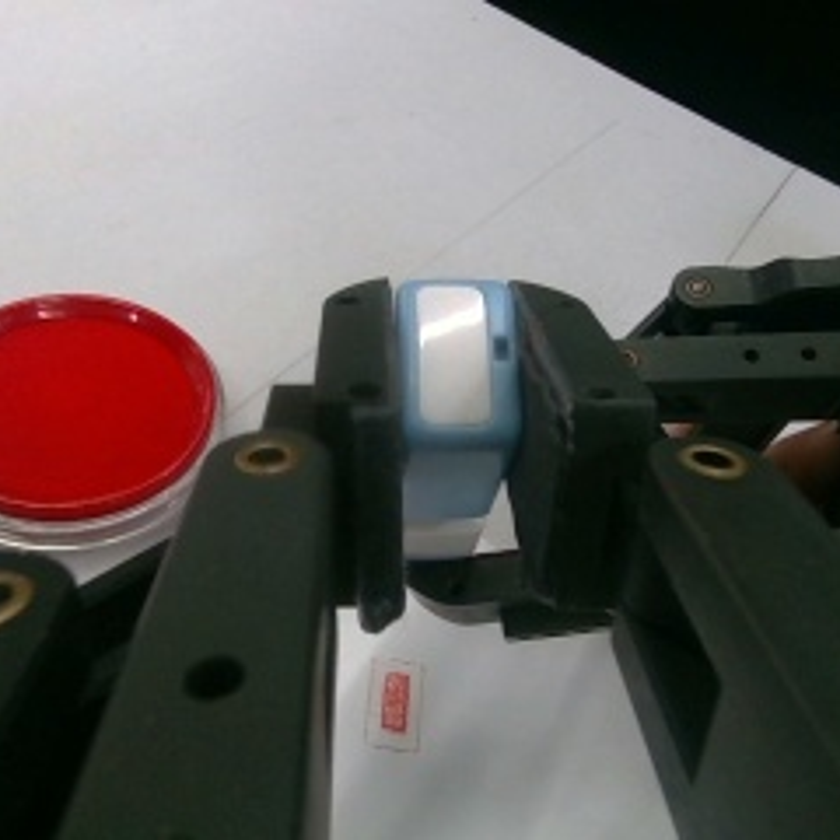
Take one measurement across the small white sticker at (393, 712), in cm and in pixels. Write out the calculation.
Physical span ≈ 2.1 cm
Endpoints: (391, 746), (397, 659)
Span in the image = sqrt((397 - 391)^2 + (746 - 659)^2) = 87 px
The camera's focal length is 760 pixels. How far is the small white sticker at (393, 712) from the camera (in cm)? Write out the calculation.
Depth = focal length * physical span / span in the image = 760 * 2.1 / 87 = 18.3 cm
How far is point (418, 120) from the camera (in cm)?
36.3
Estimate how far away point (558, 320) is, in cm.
10.0
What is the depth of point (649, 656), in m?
0.081
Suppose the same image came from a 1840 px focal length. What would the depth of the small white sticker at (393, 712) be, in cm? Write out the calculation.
Depth = focal length * physical span / span in the image = 1840 * 2.1 / 87 = 44.4 cm
